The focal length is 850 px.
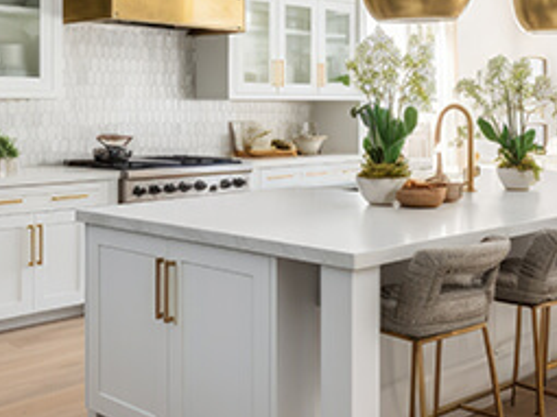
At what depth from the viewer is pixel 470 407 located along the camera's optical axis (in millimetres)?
3279

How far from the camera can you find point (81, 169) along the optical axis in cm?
561

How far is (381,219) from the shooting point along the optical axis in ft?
10.2

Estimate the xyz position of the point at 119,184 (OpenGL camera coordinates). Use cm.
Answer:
(-97, 15, -540)

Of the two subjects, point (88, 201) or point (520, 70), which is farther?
point (88, 201)

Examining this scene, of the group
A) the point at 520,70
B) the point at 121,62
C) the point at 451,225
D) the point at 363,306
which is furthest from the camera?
the point at 121,62

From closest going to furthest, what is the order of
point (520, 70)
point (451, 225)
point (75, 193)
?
point (451, 225) → point (520, 70) → point (75, 193)

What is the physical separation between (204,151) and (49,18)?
1763mm

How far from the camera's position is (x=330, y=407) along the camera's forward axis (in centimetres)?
251

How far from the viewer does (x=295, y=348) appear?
271cm

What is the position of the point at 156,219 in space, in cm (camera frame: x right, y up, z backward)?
(-42, -4, -308)

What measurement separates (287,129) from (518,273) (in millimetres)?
4433

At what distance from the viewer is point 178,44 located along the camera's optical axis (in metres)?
6.54

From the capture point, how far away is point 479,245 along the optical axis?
8.46ft

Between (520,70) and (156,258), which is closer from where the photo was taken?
(156,258)

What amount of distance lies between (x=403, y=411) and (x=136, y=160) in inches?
128

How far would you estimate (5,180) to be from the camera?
4.99 m

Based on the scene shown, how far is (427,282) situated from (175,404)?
106cm

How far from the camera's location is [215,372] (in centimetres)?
288

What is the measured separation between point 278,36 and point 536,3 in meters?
3.01

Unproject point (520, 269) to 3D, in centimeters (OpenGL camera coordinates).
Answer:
(88, -22, -305)

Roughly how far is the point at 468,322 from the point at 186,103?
170 inches
